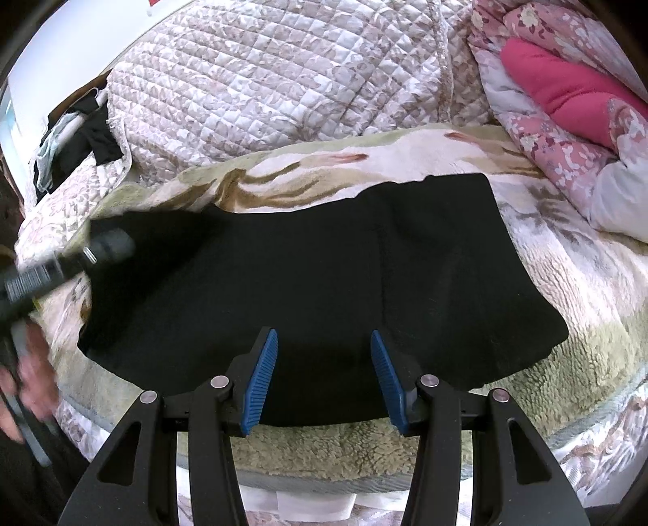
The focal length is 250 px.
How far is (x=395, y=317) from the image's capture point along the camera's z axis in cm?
13.7

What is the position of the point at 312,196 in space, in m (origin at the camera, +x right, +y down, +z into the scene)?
(-0.011, -0.086, 0.281)

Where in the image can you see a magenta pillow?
(567, 88)

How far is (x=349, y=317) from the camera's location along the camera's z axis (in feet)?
0.472

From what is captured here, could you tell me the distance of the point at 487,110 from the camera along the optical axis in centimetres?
34.4

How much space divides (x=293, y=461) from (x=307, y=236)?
16.1cm

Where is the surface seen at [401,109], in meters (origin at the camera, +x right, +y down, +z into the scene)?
(0.152, -0.305, 0.384)

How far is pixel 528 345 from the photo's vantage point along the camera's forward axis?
0.096 metres

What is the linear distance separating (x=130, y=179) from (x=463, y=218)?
0.723 meters

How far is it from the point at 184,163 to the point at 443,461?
63.0 centimetres

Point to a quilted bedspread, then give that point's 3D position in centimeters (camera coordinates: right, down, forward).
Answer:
(284, 73), at (-7.4, -38.3, 36.8)

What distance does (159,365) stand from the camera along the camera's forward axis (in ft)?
0.481

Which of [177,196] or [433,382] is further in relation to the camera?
[177,196]

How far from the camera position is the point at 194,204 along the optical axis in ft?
1.233

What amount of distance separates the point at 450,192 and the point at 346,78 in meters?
0.338

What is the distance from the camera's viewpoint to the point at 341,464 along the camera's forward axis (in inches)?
3.98

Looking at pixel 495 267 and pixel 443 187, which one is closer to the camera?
pixel 495 267

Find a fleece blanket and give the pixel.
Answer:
[588, 307]

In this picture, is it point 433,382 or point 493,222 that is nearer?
point 433,382

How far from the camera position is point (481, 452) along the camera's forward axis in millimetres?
49
